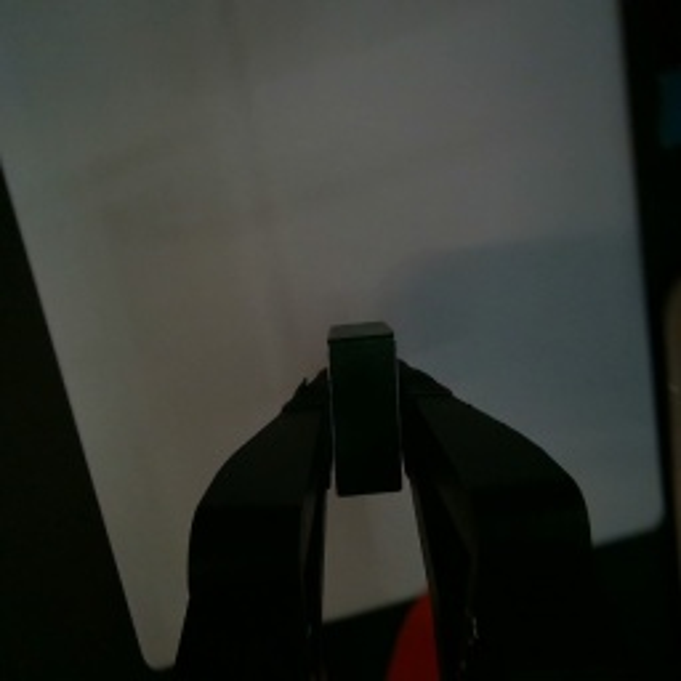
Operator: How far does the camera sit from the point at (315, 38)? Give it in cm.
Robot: 16.9 centimeters.
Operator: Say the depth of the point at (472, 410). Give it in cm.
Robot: 10.4 centimeters.
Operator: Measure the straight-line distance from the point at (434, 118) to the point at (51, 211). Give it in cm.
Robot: 16.9 centimeters.
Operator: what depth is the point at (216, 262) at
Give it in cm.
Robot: 18.4 centimeters.
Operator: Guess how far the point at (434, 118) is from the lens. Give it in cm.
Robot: 17.4 centimeters.
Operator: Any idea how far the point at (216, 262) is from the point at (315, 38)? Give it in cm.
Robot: 8.1 centimeters.
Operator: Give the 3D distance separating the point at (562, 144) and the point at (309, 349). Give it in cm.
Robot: 12.7 centimeters.
